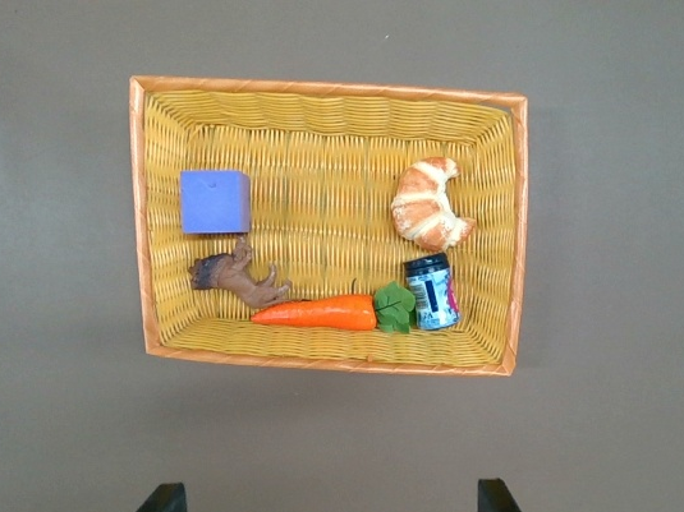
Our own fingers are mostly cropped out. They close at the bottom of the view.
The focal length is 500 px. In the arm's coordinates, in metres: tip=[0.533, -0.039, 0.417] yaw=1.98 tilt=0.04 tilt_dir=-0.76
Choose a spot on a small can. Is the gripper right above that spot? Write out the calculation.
Small can: pixel (428, 273)
Going straight down, the gripper lands at: (368, 317)
Error right in the image ≈ 0.064 m
Error up in the image ≈ 0.046 m
Image right, in the arm's axes = (cos(yaw), sin(yaw)) = (cos(1.98), sin(1.98)) = (-0.398, 0.917)
Image up, in the arm's axes = (-sin(yaw), cos(yaw)) = (-0.917, -0.398)
Move = error right · image right + error up · image up = 0.064 · (-0.398, 0.917) + 0.046 · (-0.917, -0.398) = (-0.068, 0.040) m
Goal = tip + move = (0.533, -0.039) + (-0.068, 0.040) = (0.465, 0.001) m
Distance to move = √((-0.068)² + 0.040²) = 0.079 m
Lined up (within 0.02 m)? 0.079 ≥ 0.02, so no
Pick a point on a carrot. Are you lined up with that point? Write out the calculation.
Carrot: pixel (348, 312)
Going straight down, the gripper lands at: (368, 317)
Error right in the image ≈ -0.022 m
Error up in the image ≈ 0.005 m
Image right, in the arm's axes = (cos(yaw), sin(yaw)) = (cos(1.98), sin(1.98)) = (-0.398, 0.917)
Image up, in the arm's axes = (-sin(yaw), cos(yaw)) = (-0.917, -0.398)
Move = error right · image right + error up · image up = -0.022 · (-0.398, 0.917) + 0.005 · (-0.917, -0.398) = (0.004, -0.022) m
Goal = tip + move = (0.533, -0.039) + (0.004, -0.022) = (0.537, -0.061) m
Distance to move = √(0.004² + (-0.022)²) = 0.022 m
Lined up (within 0.02 m)? 0.022 ≥ 0.02, so no
